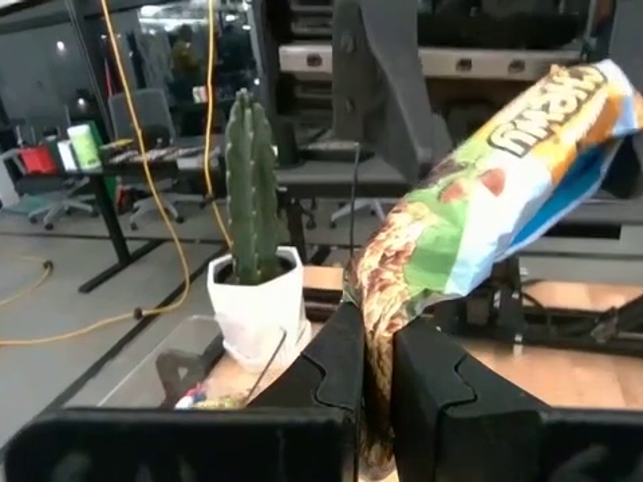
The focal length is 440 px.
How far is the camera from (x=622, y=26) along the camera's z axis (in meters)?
0.137

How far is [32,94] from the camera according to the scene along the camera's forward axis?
14.001 feet

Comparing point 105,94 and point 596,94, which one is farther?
point 105,94

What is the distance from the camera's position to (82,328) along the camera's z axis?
2.530m

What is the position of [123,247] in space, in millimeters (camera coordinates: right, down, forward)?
(-1513, 46, 3283)

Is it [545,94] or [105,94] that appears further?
[105,94]

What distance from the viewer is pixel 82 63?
396.2 cm

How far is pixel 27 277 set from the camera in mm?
3256

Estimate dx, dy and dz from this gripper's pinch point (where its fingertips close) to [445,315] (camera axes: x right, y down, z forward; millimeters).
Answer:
(176, 91, 539)

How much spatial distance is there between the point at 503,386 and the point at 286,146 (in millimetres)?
1016

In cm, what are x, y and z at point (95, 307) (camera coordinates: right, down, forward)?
(-144.6, 42.5, 273.5)

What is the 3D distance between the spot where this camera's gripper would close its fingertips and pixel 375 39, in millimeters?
101

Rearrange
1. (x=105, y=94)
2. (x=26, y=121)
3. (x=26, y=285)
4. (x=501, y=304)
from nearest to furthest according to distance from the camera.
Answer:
(x=501, y=304) < (x=26, y=285) < (x=105, y=94) < (x=26, y=121)

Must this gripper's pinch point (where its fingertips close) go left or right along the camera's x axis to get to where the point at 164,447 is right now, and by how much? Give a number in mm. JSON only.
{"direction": "left", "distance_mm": 22}

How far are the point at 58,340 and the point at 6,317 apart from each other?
59.3cm

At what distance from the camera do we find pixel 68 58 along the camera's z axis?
399.3 cm

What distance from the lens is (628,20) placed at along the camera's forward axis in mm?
138

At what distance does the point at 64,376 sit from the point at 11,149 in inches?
148.22

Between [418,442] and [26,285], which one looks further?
[26,285]

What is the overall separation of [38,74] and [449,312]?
4.905 meters

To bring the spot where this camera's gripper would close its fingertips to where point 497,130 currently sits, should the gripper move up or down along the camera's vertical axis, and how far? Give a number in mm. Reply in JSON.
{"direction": "up", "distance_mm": 48}

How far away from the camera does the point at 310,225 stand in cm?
347.5

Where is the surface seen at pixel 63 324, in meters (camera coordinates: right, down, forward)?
(-1.566, 0.508, 2.583)

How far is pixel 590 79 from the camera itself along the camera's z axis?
116 mm

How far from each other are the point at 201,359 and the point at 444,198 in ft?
1.960

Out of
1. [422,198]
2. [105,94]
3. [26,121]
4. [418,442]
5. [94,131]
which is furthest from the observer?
[26,121]

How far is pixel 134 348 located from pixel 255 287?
2.028m
